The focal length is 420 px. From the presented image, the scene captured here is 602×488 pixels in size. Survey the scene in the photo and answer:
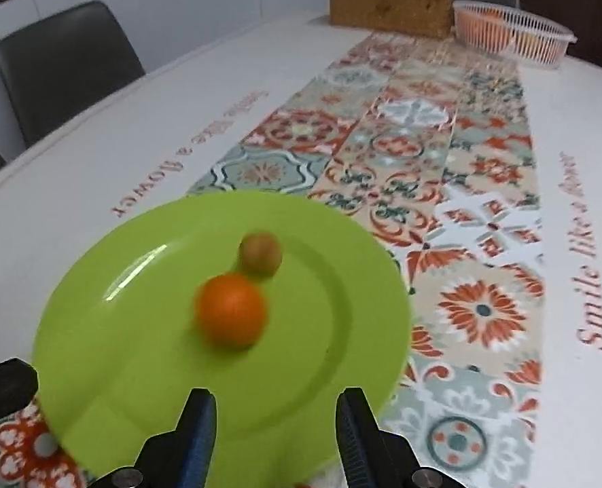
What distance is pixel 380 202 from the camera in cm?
32.5

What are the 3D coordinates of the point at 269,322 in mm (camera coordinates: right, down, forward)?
(-18, 45, 234)

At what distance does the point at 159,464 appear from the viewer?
0.258ft

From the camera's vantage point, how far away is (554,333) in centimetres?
22.5

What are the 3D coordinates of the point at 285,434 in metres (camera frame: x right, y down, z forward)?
(-0.007, 0.085, 0.175)

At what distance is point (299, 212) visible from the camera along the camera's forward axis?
288 mm

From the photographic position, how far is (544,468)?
0.163 meters

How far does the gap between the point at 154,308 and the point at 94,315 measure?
0.040 meters

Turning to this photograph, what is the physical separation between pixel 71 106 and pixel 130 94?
1.445 feet

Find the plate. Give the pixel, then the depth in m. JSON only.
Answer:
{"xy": [133, 362], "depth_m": 0.217}

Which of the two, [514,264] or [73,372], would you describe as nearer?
[73,372]

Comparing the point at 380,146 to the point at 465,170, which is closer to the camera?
the point at 465,170

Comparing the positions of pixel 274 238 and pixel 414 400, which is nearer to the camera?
pixel 414 400

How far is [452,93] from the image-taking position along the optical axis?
0.514 meters

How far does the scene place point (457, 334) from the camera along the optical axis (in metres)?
0.230

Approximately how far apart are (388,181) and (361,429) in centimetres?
28.0

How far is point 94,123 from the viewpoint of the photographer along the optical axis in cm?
50.1

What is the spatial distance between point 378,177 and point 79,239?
258 millimetres
